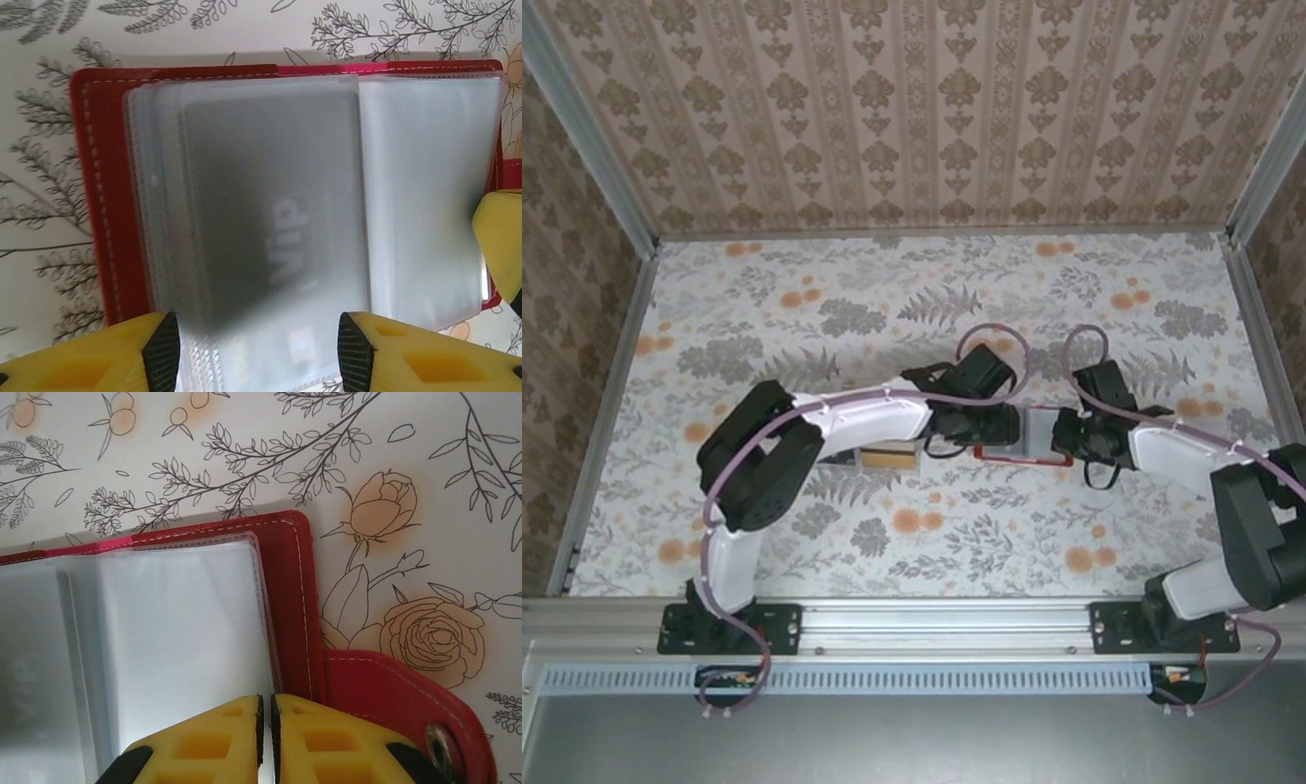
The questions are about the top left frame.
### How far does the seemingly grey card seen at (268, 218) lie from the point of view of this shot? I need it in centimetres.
10.8cm

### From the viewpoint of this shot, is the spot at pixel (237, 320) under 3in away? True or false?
False

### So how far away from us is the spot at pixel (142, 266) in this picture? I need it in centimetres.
10.4cm

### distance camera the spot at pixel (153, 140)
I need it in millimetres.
96mm

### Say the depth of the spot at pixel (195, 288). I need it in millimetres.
102mm

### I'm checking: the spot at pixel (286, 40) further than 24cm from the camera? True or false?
False

